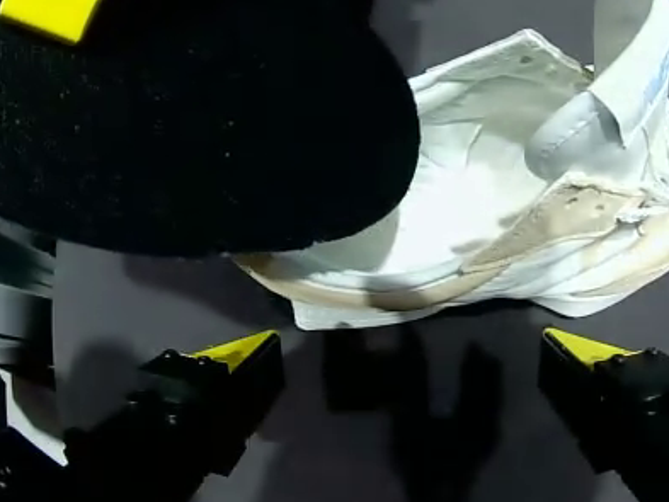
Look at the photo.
Input: The spot at pixel (572, 150) or the spot at pixel (521, 58): which one is farther away from the camera? Reply in plain English.
Output: Between the spot at pixel (521, 58) and the spot at pixel (572, 150), the one that lies farther from the camera is the spot at pixel (521, 58).
Input: With the spot at pixel (594, 371) as zero, what's the depth of the spot at pixel (380, 492)? Reply in plain English.
Output: Behind the spot at pixel (594, 371), at a greater camera distance, sits the spot at pixel (380, 492), by 4.0in.
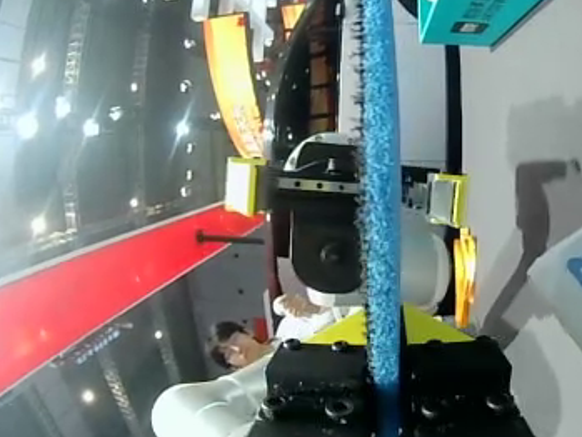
Input: The spot at pixel (284, 85) or the spot at pixel (187, 376): which one is farther away from the camera? Reply in plain English.
Output: Between the spot at pixel (187, 376) and the spot at pixel (284, 85), the one that lies farther from the camera is the spot at pixel (187, 376).
Input: With the spot at pixel (517, 326) as zero, what's the depth of the spot at pixel (406, 122)? Reply in plain English.
Output: Behind the spot at pixel (517, 326), at a greater camera distance, sits the spot at pixel (406, 122), by 74.6in.
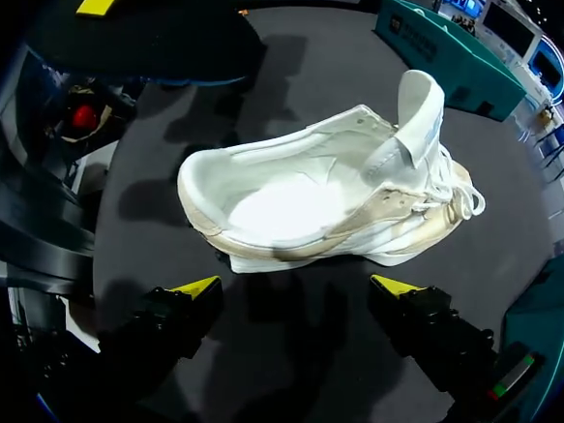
Input: The spot at pixel (165, 256) or the spot at pixel (240, 377): which one is farther away from the camera? Reply in plain English.
Output: Between the spot at pixel (240, 377) and the spot at pixel (165, 256), the one that lies farther from the camera is the spot at pixel (165, 256).
